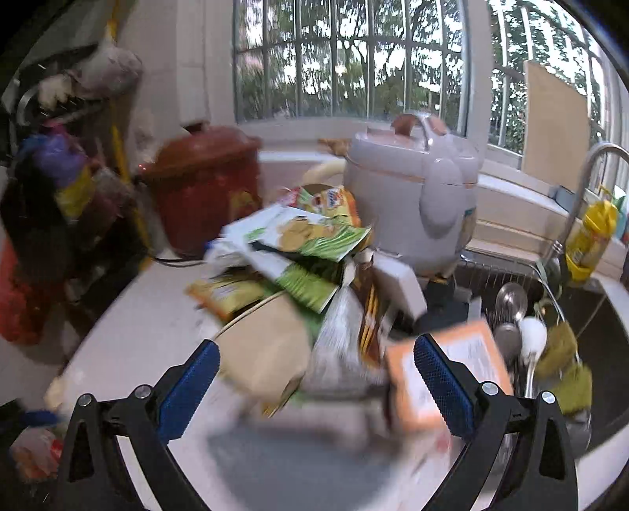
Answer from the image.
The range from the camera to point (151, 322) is 0.288 m.
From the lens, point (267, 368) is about 0.193 m away.
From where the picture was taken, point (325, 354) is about 0.167 m away.
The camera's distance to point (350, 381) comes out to 0.159 m.
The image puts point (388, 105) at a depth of 0.489 m.
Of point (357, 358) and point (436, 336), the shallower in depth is point (357, 358).
